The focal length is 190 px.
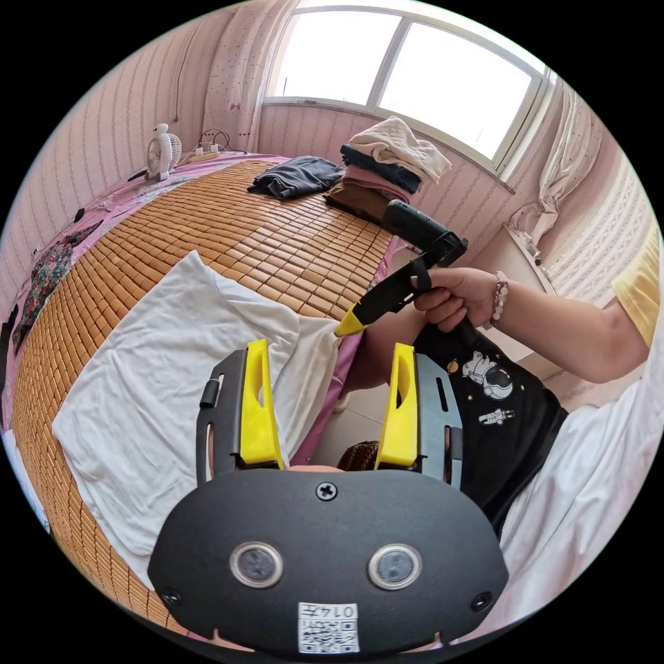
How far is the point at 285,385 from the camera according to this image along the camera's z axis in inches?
8.45

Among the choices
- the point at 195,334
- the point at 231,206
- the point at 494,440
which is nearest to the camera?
the point at 494,440

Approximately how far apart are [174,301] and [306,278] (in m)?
0.213

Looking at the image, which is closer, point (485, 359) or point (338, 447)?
point (485, 359)

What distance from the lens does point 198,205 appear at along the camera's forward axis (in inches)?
14.90

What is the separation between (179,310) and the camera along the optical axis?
0.225 m

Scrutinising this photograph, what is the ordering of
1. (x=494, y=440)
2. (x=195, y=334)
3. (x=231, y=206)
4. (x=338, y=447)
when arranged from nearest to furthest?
(x=494, y=440) → (x=195, y=334) → (x=231, y=206) → (x=338, y=447)

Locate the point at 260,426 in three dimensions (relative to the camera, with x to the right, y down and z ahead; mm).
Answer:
(-28, 33, 66)

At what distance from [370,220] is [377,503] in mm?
554

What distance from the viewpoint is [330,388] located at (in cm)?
25.5

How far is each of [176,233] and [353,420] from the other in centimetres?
77.3

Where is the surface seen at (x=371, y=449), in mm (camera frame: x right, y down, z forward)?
(90, 268, 426)

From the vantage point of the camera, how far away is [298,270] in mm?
313

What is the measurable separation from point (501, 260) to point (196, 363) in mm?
1491

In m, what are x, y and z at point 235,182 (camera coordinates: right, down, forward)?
(-0.331, -0.521, 0.470)

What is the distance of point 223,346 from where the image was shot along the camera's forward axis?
0.216m

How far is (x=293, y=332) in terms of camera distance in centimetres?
23.8

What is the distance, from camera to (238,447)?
0.191 feet

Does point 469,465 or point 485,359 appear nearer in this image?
point 469,465

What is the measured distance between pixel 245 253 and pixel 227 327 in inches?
6.45

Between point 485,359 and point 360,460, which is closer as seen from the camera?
point 485,359

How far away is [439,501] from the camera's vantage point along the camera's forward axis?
0.128 feet

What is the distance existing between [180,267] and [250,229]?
173mm
